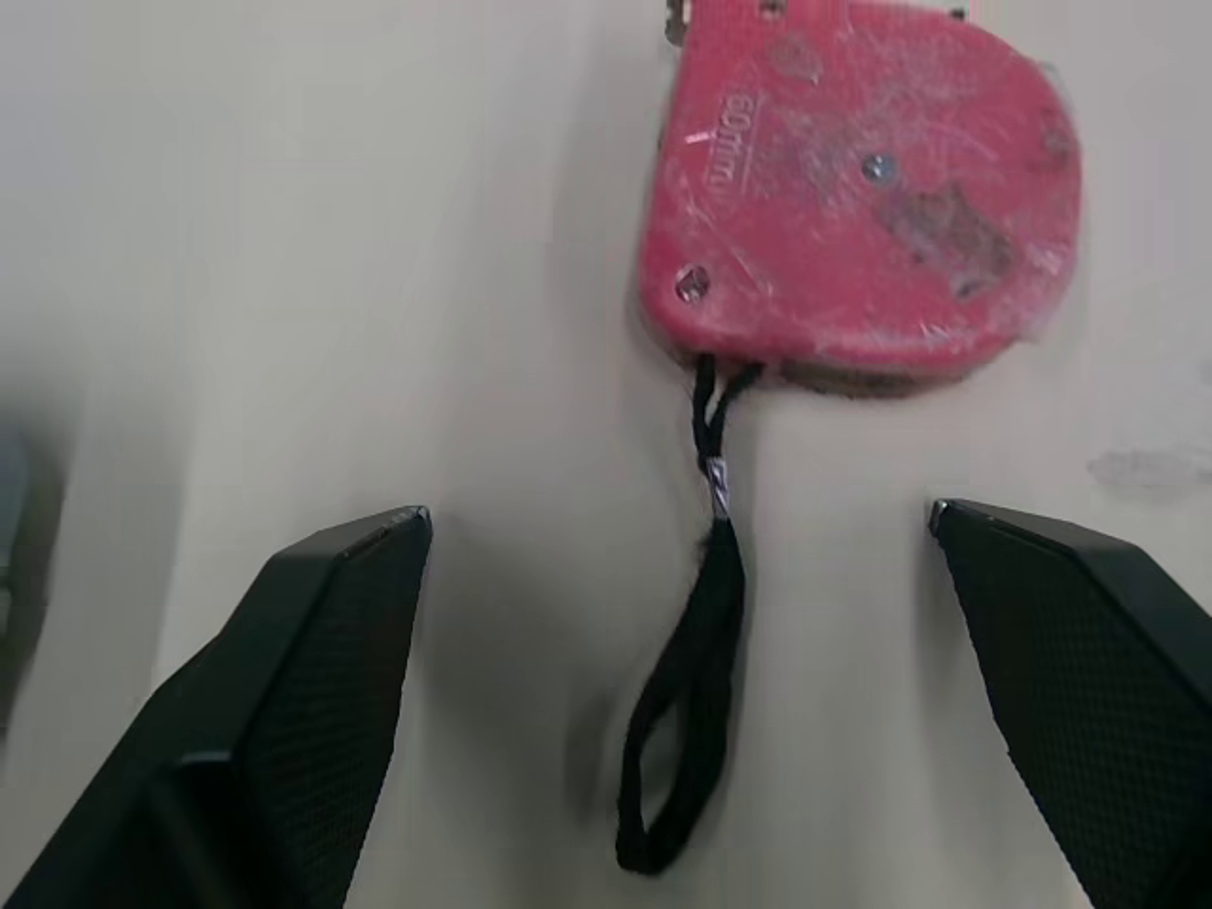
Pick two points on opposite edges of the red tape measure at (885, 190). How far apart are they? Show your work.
Actual span ≈ 5.9 cm
Edge pixels: (656, 167), (1080, 210)
Apparent span = √((1080 - 656)² + (210 - 167)²) = 426 px
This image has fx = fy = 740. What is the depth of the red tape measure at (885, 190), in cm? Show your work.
Depth = focal length × actual span / apparent span = 740 × 5.9 / 426 = 10.2 cm
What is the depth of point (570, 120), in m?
0.121
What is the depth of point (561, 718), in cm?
9.6
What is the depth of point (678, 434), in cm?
10.7
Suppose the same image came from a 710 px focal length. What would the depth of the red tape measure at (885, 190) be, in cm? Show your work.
Depth = focal length × actual span / apparent span = 710 × 5.9 / 426 = 9.8 cm
